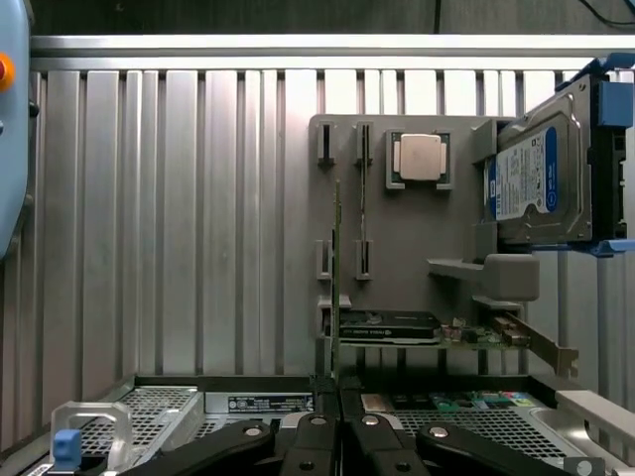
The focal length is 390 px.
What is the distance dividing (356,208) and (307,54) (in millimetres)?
166

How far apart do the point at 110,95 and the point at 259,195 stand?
181 millimetres

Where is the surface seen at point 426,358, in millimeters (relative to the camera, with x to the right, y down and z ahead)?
(107, 113, 381)

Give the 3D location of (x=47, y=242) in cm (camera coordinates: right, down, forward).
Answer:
(-26.8, 0.0, 38.5)

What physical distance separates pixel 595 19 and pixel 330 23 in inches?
34.54

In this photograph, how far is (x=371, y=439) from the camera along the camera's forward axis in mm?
97

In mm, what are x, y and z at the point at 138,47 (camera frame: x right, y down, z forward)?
(-179, -197, 389)

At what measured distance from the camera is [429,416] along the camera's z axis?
31.3 centimetres

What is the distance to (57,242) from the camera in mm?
385

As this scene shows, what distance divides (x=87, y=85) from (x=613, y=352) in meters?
0.588

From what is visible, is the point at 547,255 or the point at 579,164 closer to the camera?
the point at 579,164

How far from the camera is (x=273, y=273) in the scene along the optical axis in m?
0.382

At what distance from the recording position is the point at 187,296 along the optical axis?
38.3 cm

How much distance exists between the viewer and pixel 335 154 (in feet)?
1.244

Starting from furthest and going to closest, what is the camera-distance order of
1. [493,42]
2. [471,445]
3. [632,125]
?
[493,42] > [632,125] > [471,445]

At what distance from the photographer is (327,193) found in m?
0.380

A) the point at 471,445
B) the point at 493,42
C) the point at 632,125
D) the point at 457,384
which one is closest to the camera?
the point at 471,445

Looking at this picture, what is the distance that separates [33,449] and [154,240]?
0.644ft

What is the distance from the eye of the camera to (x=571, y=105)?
0.247m

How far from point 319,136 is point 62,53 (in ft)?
0.916

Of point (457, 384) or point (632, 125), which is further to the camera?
point (457, 384)

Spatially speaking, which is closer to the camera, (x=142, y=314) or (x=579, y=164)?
(x=579, y=164)

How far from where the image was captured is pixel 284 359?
0.378 meters
